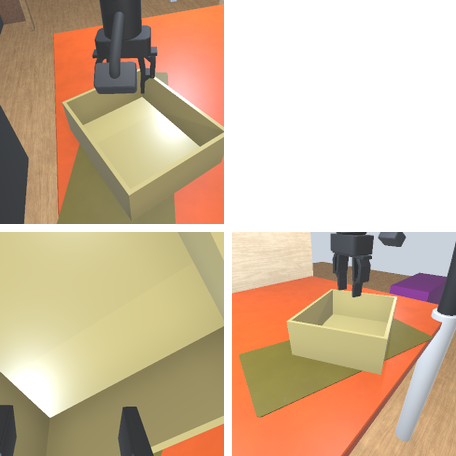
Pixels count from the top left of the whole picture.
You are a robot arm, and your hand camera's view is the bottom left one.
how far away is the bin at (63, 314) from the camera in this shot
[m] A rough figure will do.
About 0.25 m.
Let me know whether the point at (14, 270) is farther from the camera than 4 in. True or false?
true
